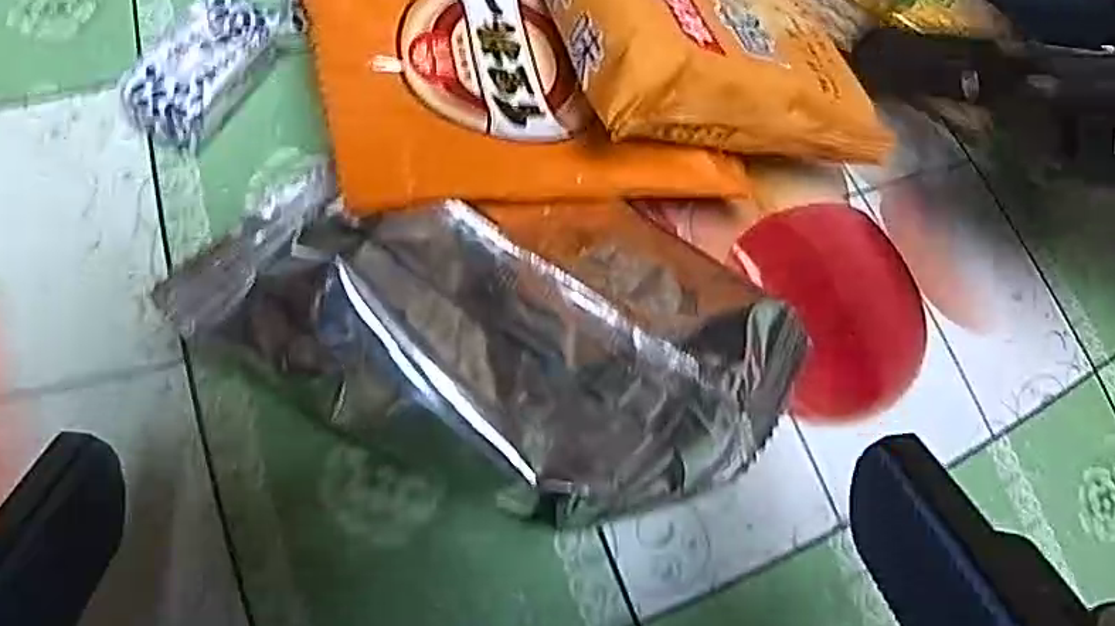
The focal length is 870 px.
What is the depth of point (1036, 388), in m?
0.176
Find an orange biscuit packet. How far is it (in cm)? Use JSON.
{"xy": [442, 72], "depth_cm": 15.7}
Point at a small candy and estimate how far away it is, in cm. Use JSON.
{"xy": [191, 80], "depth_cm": 16.9}
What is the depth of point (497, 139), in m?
0.152
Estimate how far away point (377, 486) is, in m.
0.141
